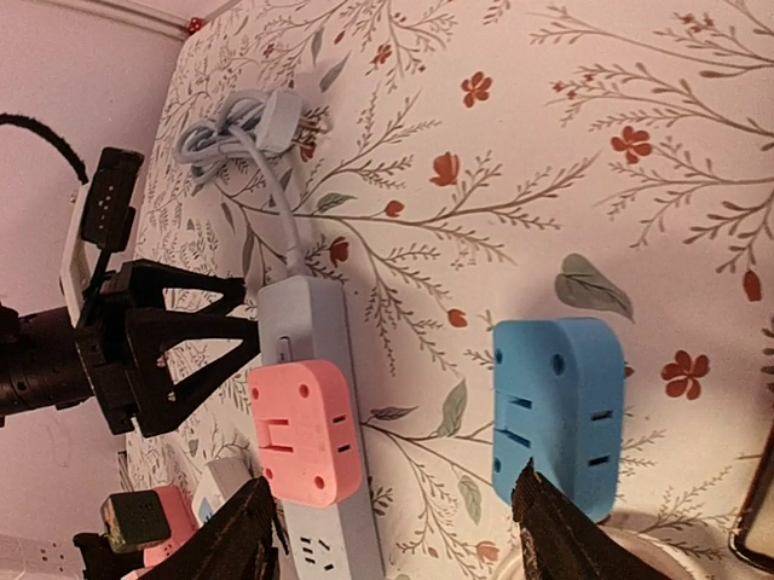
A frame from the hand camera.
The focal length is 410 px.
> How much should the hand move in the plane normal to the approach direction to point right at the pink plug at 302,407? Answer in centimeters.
It's 3.7 centimeters to the left and 2.8 centimeters down.
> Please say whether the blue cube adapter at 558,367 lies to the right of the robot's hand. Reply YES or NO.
YES
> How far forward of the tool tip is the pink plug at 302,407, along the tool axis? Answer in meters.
About 0.065 meters, forward only.
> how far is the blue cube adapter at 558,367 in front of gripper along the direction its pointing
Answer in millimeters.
22 millimeters ahead.
